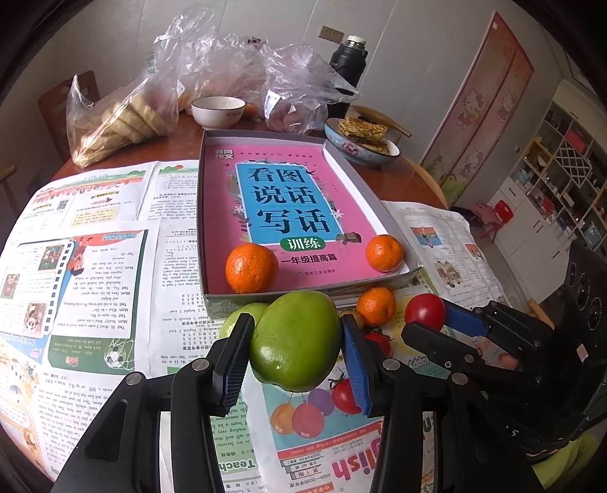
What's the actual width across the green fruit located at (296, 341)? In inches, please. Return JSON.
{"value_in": 1.6}
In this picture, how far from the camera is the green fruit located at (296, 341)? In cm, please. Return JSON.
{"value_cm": 9.4}
